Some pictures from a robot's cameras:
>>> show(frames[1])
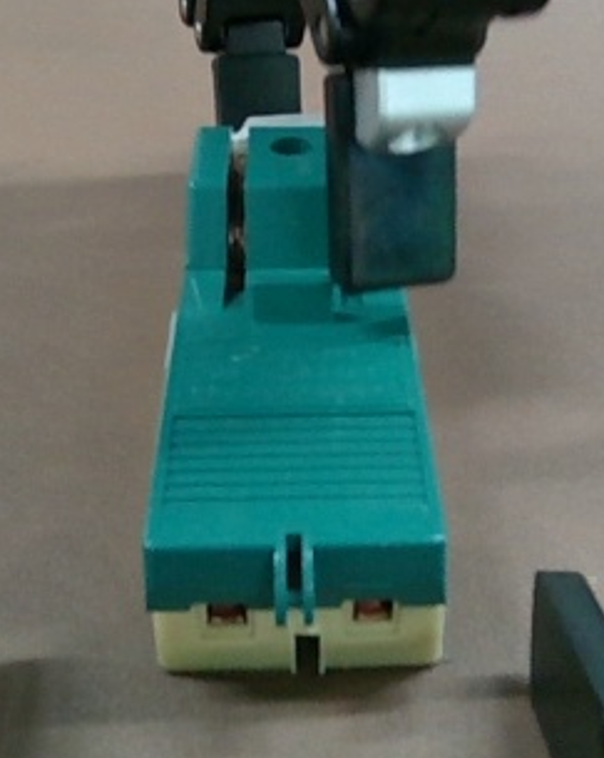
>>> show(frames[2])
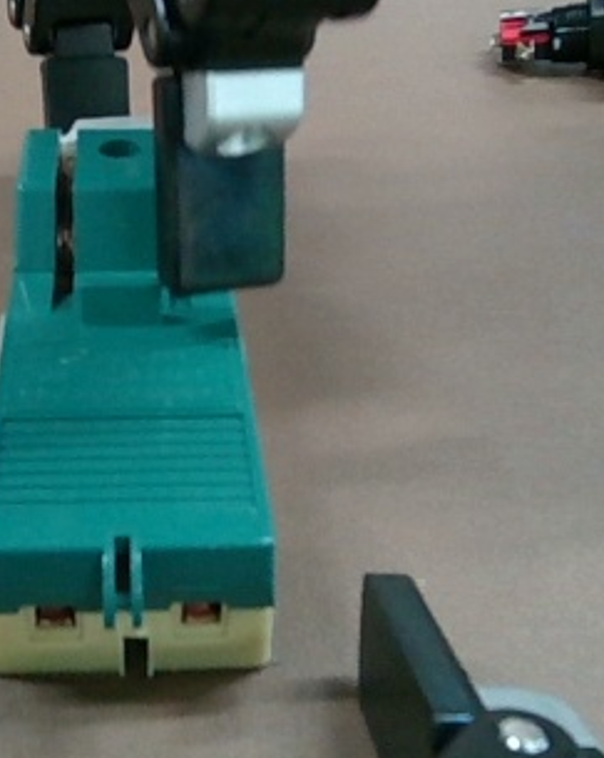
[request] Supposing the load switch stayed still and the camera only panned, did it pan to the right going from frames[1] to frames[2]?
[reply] yes
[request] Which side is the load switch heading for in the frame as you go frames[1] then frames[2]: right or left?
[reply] left
